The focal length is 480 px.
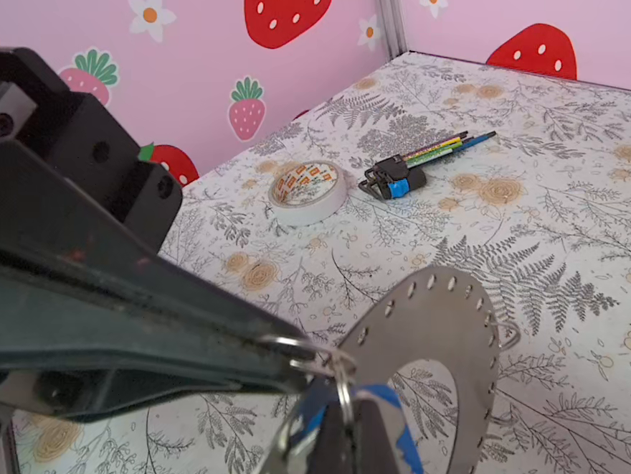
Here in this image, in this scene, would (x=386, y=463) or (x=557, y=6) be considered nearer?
(x=386, y=463)

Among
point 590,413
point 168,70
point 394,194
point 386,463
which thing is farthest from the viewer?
point 168,70

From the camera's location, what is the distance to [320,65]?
2.688ft

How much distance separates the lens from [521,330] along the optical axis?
37.4 cm

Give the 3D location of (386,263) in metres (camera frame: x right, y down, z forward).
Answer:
(0.069, 0.021, 0.469)

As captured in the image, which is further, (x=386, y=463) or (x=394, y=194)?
(x=394, y=194)

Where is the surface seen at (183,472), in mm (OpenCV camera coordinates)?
(-91, 152, 383)

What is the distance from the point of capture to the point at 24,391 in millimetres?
129

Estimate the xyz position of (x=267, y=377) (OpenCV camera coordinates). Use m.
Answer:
(-0.009, 0.024, 0.100)

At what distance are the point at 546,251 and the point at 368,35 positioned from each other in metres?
0.57

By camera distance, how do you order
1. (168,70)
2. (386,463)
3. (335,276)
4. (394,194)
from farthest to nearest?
1. (168,70)
2. (394,194)
3. (335,276)
4. (386,463)

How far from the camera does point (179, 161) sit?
29.29 inches

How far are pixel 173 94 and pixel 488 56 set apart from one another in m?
0.50

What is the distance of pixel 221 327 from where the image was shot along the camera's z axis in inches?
3.95

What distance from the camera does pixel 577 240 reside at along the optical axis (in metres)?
0.42

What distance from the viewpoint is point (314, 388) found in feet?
0.35

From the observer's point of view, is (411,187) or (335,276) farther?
(411,187)

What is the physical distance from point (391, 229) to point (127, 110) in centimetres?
41.1

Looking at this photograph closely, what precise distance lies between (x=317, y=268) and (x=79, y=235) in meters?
0.40

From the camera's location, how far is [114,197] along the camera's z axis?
161 mm

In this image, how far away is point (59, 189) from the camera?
106 mm

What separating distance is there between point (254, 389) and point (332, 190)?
445 millimetres

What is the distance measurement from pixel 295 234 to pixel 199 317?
1.452 feet
